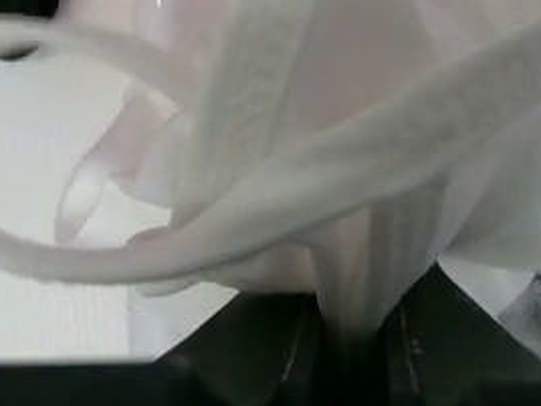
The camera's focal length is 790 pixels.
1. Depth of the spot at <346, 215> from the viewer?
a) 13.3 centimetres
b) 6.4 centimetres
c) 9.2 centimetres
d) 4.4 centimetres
c
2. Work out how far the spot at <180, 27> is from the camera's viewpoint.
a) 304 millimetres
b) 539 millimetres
a
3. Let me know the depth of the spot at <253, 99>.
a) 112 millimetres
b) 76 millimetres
a
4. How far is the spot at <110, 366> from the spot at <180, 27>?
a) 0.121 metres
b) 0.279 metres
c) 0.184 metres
b
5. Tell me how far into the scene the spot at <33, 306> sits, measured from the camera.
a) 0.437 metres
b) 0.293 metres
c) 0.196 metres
a
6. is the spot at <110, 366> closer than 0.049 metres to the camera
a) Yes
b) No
a
